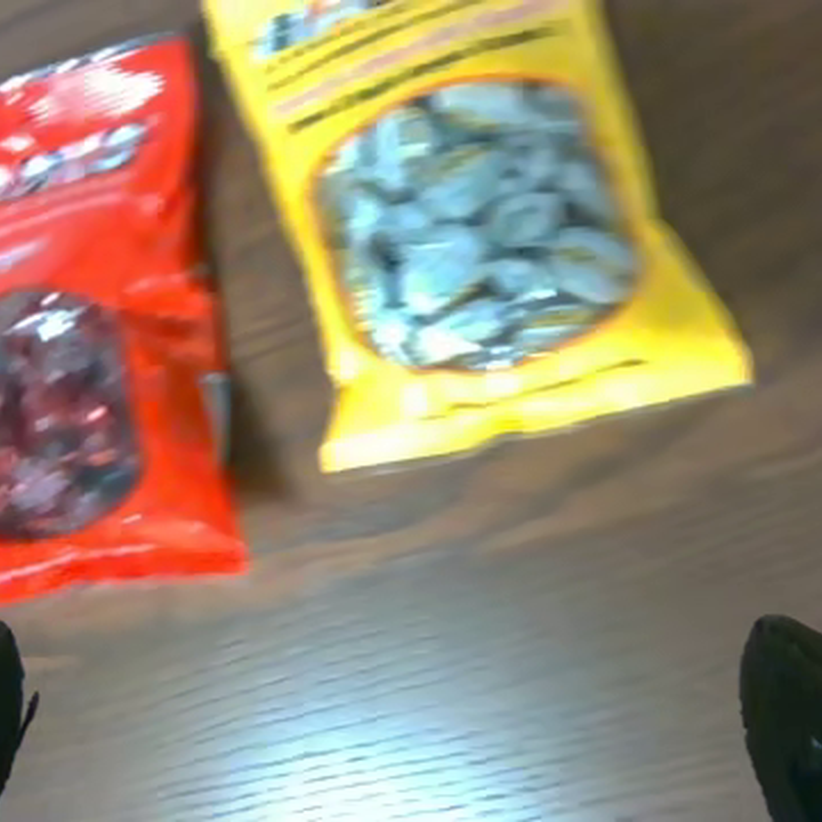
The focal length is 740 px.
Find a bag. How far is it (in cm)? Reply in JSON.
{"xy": [521, 316], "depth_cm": 19.4}
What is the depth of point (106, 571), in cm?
22.3
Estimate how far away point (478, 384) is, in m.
0.20
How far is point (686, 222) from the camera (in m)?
0.21
